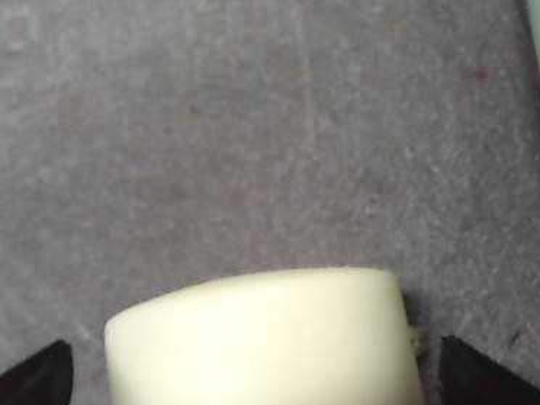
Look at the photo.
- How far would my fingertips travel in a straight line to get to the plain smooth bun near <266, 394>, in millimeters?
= 9
